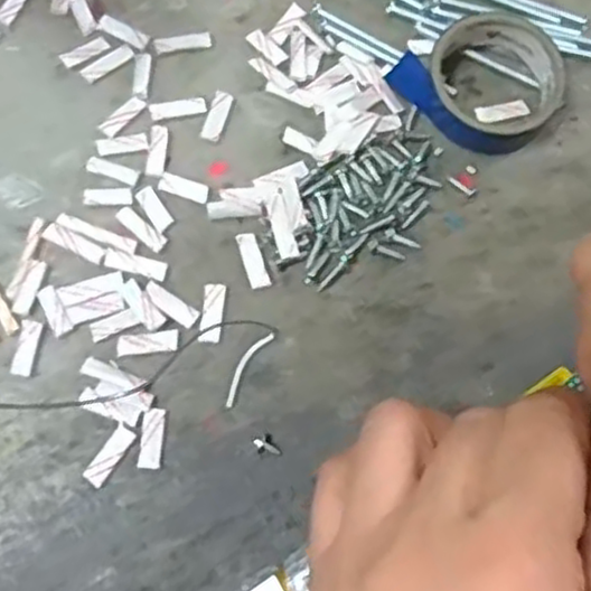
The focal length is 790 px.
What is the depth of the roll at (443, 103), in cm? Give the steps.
Opposite edges: (441, 35), (545, 126)
Real size ≈ 5.4 cm
Size in the image = √((545 − 441)² + (126 − 35)²) = 138 px
Distance from the camera = focal length × real size ÷ size in the image = 790 × 5.4 ÷ 138 = 30.9 cm
